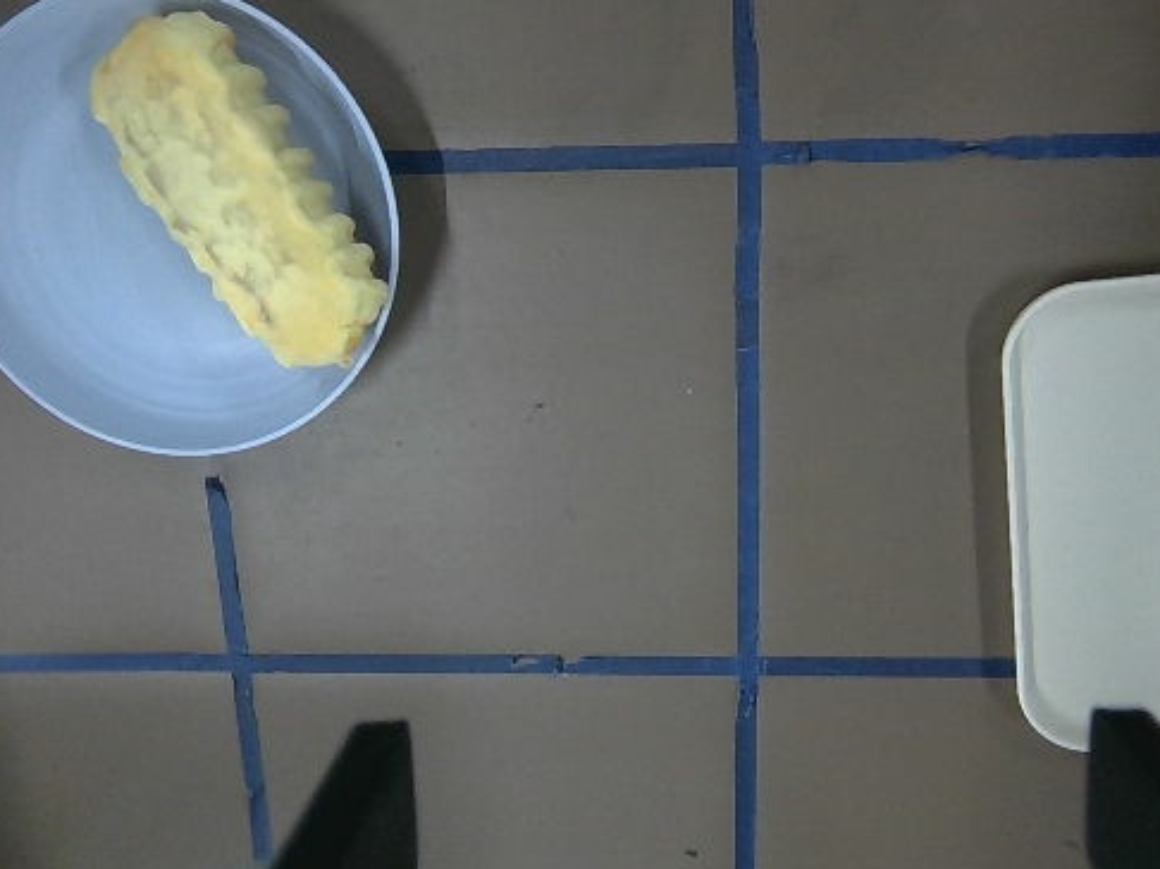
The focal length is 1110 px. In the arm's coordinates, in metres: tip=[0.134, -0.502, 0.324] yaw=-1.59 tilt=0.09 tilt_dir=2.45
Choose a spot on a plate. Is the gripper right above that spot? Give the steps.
Plate: at (70, 280)
Going straight down, the gripper lands at: (732, 335)
Gap right in the image ≈ -0.291 m
Gap up in the image ≈ 0.027 m
Image right, in the arm's axes = (cos(yaw), sin(yaw)) = (cos(-1.59), sin(-1.59)) = (-0.019, -1.000)
Image up, in the arm's axes = (-sin(yaw), cos(yaw)) = (1.000, -0.019)
Move = gap right × image right + gap up × image up = -0.291 × (-0.019, -1.000) + 0.027 × (1.000, -0.019) = (0.033, 0.290) m
Target = tip + move = (0.134, -0.502) + (0.033, 0.290) = (0.167, -0.212) m
Length of the move = √(0.033² + 0.290²) = 0.292 m
Lined up (within 0.02 m)? 0.292 ≥ 0.02, so no
